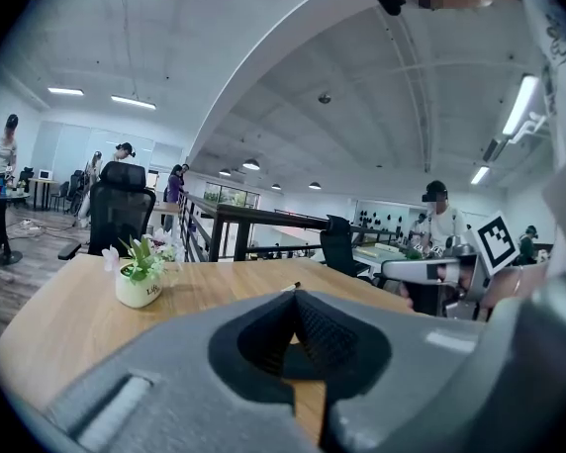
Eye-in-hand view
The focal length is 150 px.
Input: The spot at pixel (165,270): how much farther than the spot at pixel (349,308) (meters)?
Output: Roughly 0.27 metres farther from the camera.
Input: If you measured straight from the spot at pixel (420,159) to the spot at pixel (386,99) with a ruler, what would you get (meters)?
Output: 2.94 metres
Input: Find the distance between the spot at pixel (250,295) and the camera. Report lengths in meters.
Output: Estimated at 0.46 metres.
